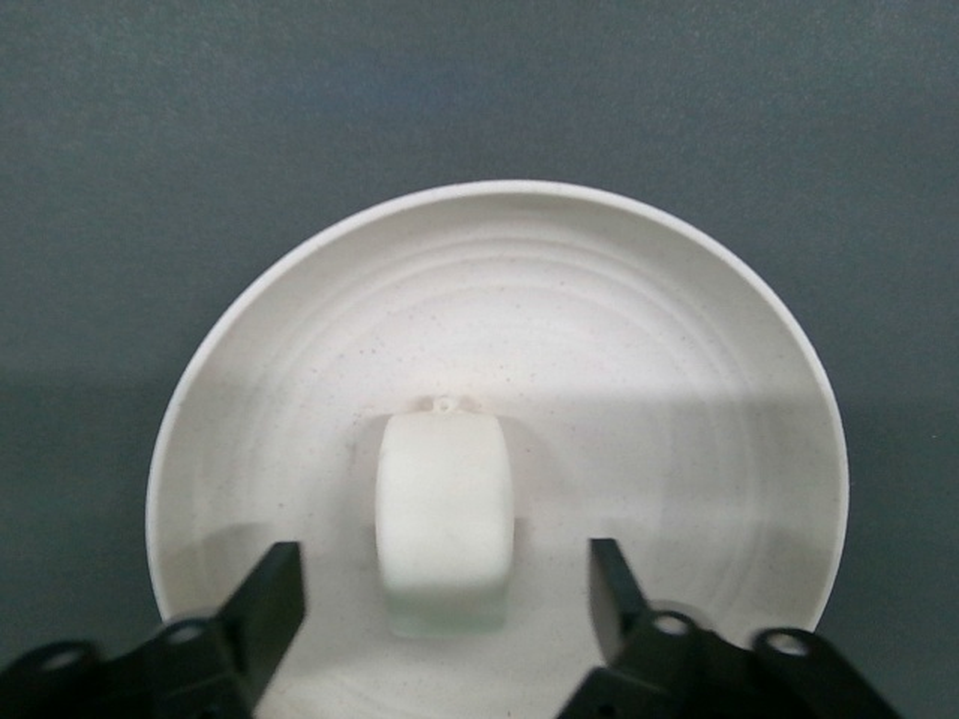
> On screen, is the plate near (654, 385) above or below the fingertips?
above
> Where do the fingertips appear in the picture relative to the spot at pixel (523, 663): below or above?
above
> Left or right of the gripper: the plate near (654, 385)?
right
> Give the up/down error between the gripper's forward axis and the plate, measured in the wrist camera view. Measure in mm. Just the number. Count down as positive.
-54
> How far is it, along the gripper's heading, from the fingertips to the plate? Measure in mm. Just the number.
21
